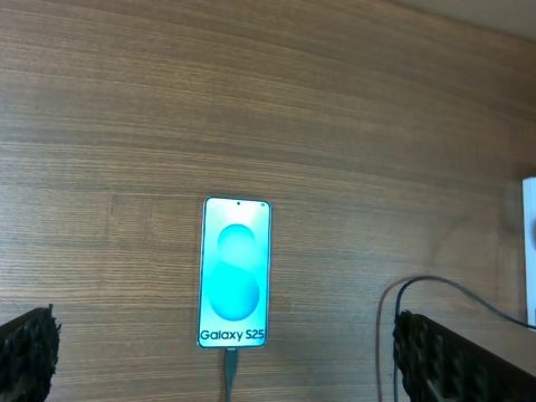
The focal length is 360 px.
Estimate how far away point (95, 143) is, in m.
0.346
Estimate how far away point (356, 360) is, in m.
0.394
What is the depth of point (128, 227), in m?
0.345
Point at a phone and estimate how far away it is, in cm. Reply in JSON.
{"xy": [233, 303], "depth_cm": 35.6}
